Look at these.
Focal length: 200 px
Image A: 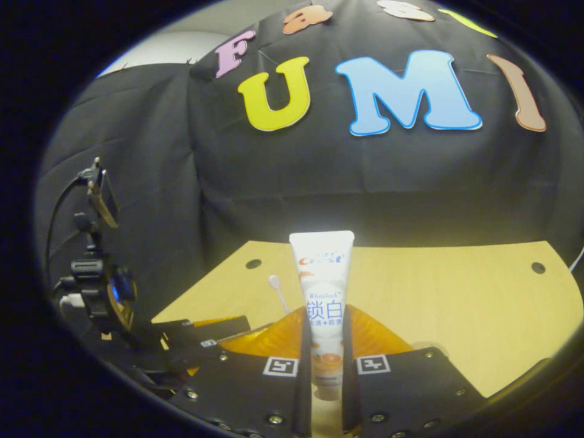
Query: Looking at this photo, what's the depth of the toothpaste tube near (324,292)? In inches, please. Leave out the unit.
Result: 4.7
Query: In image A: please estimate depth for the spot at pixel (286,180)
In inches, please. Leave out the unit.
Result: 28.0
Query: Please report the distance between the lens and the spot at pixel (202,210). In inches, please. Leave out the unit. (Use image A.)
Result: 39.5
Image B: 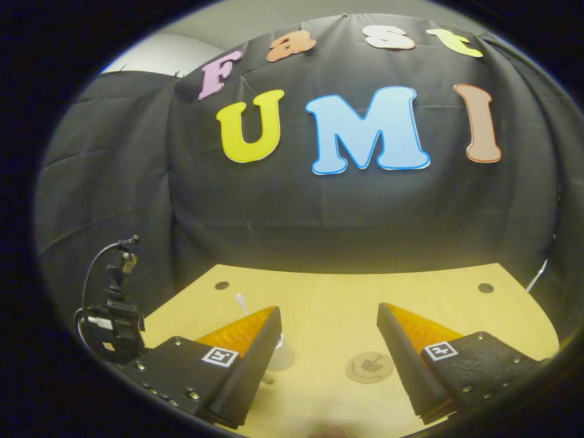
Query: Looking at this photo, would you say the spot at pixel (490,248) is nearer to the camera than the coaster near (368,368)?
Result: Nope
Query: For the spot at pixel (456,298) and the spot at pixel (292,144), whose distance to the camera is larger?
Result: spot at pixel (292,144)
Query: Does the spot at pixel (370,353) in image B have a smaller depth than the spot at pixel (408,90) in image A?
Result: Yep
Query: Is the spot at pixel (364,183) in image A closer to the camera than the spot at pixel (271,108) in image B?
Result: Yep
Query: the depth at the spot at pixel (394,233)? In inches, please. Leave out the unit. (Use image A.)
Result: 21.9
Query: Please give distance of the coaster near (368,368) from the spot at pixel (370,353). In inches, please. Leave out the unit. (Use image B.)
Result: 1.7
